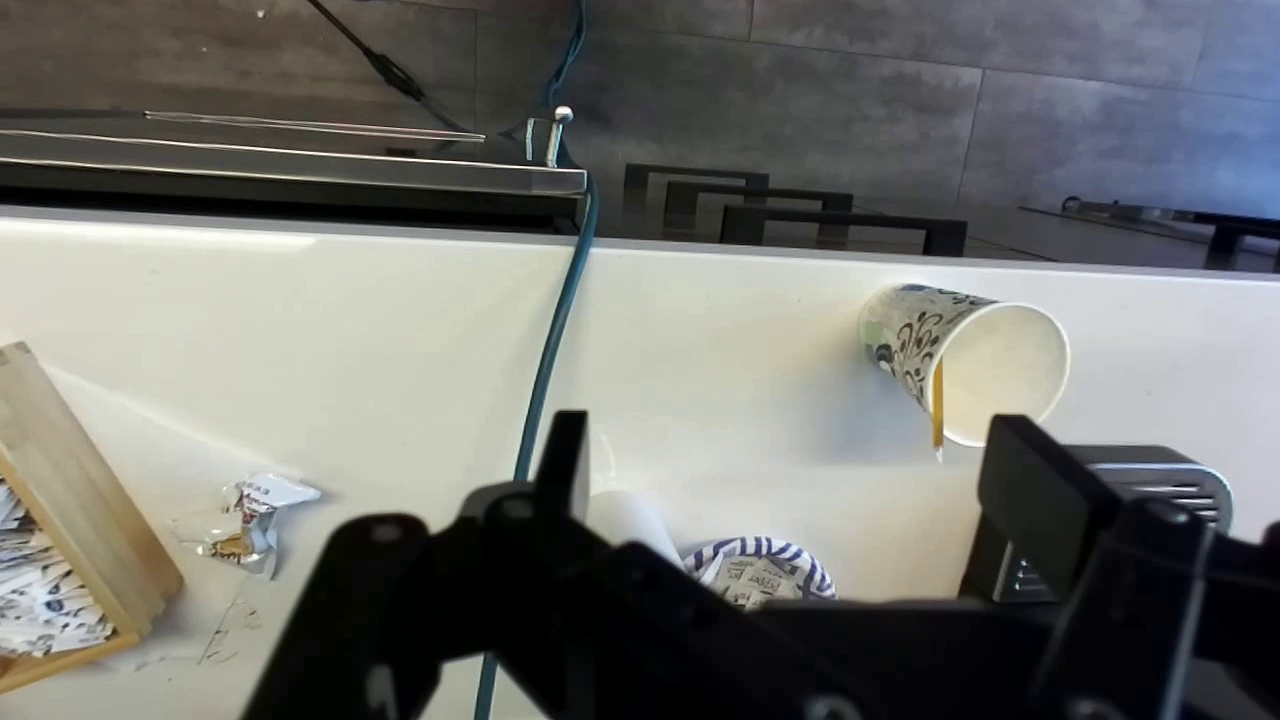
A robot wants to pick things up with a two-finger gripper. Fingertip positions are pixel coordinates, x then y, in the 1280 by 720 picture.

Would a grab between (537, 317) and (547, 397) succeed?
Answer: No

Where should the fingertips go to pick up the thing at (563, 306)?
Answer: [[521, 345], [567, 359]]

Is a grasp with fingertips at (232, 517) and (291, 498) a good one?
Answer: No

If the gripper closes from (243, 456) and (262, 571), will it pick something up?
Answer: Yes

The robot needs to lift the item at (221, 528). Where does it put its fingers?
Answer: [[240, 572], [279, 454]]

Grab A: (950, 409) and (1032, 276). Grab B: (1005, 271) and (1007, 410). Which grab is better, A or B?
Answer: B

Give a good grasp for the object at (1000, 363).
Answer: [[970, 279], [1009, 405]]

